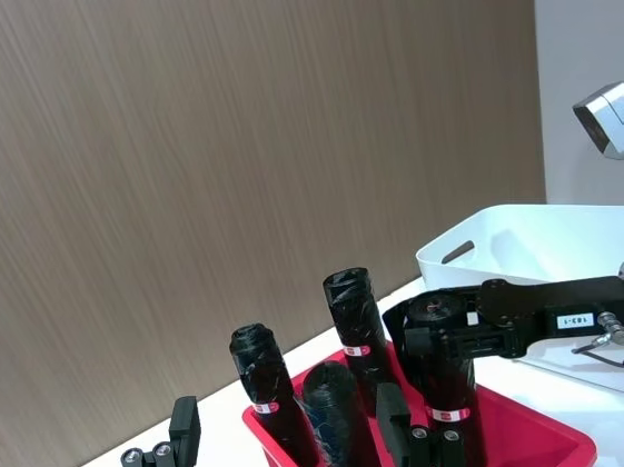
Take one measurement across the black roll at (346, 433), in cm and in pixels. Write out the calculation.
Actual size: about 3.9 cm
Opposite edges: (316, 442), (370, 426)
Apparent size = sqrt((370 - 316)^2 + (442 - 426)^2) = 56 px
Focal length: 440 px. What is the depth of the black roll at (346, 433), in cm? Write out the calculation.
Distance from the camera = focal length * actual size / apparent size = 440 * 3.9 / 56 = 30.6 cm
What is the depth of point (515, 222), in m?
0.615
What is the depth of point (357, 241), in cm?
67.9
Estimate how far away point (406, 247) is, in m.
0.726
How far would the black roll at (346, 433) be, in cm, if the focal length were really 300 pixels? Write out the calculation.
Distance from the camera = focal length * actual size / apparent size = 300 * 3.9 / 56 = 20.9 cm
